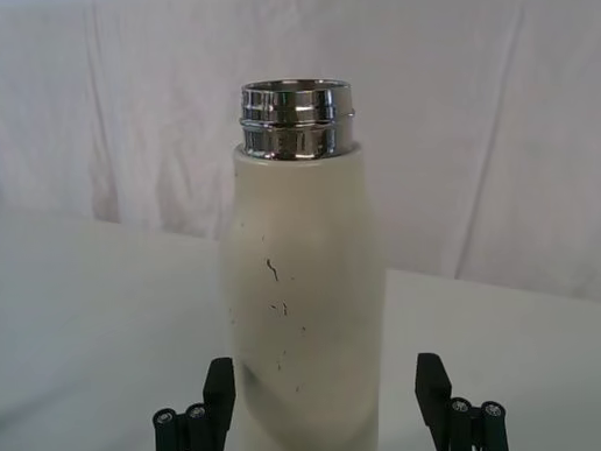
1. Of the bottle near column 301, row 308 and the spot at column 29, row 368, is the latter farther from the camera? Yes or no?
Yes.
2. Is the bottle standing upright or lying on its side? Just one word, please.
Upright
3. checking depth order, the spot at column 289, row 366 or the spot at column 421, row 7 nearer the camera?
From the camera's viewpoint, the closer of the spot at column 289, row 366 and the spot at column 421, row 7 is the spot at column 289, row 366.
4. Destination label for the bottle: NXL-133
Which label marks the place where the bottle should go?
The bottle should go to the place labelled NXL-133.
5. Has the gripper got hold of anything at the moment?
No, its fingers are apart and don't seem to be holding anything.
6. Out of the spot at column 296, row 100 and the spot at column 412, row 30, which one is the farther away?
Comparing the spot at column 296, row 100 with the spot at column 412, row 30, the object at greater depth is the spot at column 412, row 30.
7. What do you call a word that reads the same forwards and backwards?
A palindrome
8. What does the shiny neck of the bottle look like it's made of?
The neck looks like it's made of polished metal.
